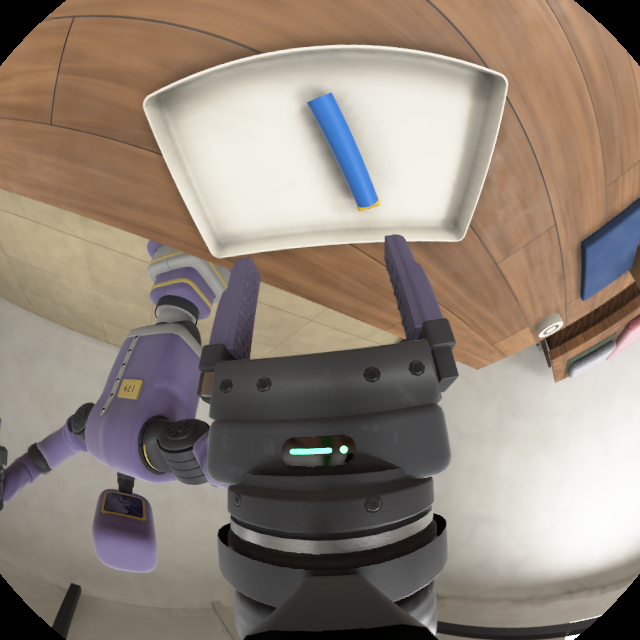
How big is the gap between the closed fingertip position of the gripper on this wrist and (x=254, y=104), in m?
0.160

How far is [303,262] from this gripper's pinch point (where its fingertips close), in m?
0.205

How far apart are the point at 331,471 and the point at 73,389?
338.3 centimetres

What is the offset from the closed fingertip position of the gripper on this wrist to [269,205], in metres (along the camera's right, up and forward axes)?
(-0.054, 0.090, 0.116)

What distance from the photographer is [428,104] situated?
143mm

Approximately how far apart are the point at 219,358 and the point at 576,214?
19.27 inches

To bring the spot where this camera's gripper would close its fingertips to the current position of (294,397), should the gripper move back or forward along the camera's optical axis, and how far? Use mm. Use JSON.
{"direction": "back", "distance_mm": 60}

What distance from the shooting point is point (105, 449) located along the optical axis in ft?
0.880

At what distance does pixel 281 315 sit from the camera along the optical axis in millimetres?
1852

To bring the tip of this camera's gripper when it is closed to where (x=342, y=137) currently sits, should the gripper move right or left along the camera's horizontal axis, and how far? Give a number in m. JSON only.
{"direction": "right", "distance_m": 0.019}

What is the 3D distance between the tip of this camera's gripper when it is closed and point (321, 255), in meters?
0.196

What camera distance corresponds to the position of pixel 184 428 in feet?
1.027

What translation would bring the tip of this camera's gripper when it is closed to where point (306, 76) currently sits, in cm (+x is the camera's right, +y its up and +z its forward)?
(-1.0, 16.2, 0.2)

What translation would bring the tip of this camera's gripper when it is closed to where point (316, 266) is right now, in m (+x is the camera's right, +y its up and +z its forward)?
(-0.004, 0.040, 0.206)

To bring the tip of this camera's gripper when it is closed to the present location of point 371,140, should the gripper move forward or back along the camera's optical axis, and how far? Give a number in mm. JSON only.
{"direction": "forward", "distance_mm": 55}

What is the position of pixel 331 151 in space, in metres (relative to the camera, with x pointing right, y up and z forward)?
(0.011, 0.157, 0.192)

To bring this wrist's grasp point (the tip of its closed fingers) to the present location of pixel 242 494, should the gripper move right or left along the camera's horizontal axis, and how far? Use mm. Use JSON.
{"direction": "left", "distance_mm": 18}

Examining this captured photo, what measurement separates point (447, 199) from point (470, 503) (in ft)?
10.385

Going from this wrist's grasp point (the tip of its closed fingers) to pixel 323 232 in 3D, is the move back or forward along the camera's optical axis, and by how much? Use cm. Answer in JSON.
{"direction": "forward", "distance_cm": 14.4}

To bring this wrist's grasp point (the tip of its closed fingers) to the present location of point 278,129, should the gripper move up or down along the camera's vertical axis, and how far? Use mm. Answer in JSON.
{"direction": "up", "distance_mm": 135}
